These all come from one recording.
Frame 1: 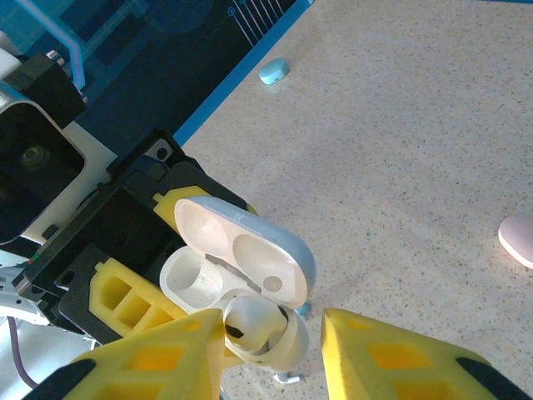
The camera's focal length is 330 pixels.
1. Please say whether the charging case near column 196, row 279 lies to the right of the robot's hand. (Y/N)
N.
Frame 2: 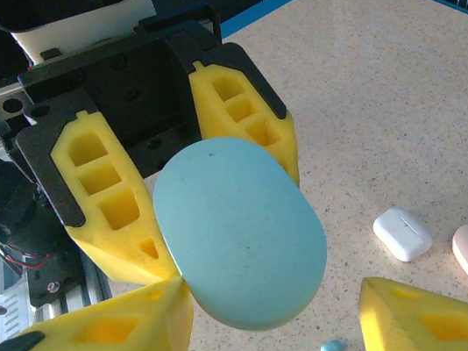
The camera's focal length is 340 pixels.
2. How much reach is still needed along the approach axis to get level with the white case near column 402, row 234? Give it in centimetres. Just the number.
23.0
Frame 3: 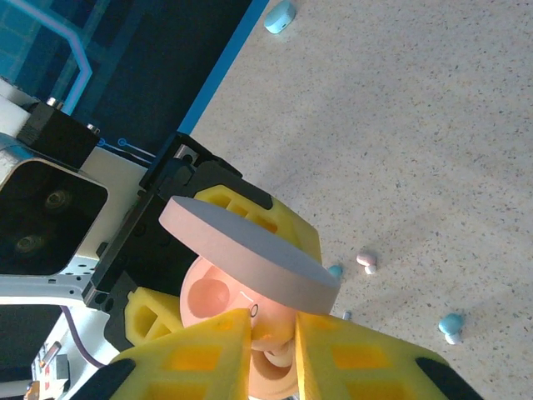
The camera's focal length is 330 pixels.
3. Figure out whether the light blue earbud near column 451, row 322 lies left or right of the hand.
right
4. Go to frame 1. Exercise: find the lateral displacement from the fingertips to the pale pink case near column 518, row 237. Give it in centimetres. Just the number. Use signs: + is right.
+25.2
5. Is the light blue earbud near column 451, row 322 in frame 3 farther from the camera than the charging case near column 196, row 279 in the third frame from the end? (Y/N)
Y.
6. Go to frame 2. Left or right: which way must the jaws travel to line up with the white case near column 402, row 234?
right
